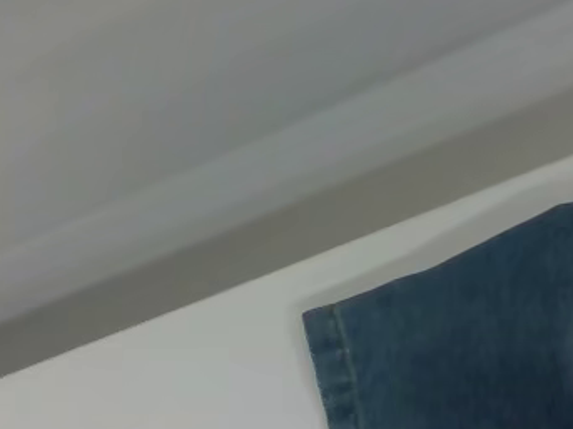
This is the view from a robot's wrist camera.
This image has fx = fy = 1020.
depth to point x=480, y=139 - 50.3 centimetres
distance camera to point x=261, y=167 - 49.2 centimetres
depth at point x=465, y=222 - 48.0 centimetres
